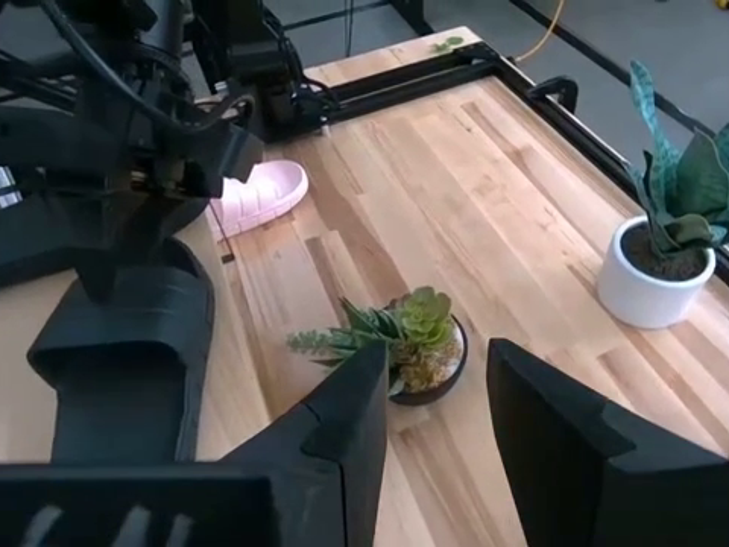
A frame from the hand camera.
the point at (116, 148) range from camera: 26 centimeters.
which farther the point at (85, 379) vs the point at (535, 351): The point at (535, 351).
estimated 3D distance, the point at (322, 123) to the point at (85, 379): 55 centimeters.
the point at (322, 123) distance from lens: 79 centimeters.
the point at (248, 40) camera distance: 66 centimeters.
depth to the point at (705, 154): 35 centimeters.
